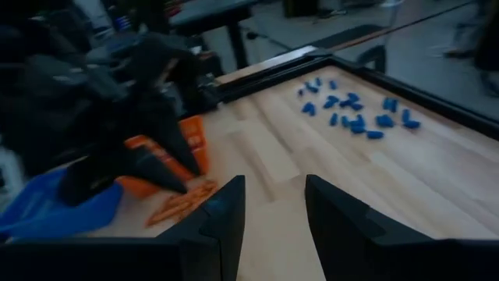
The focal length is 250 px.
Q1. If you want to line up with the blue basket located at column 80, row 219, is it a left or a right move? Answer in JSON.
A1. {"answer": "left"}

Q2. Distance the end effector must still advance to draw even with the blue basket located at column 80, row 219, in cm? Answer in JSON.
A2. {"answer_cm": 20.3}

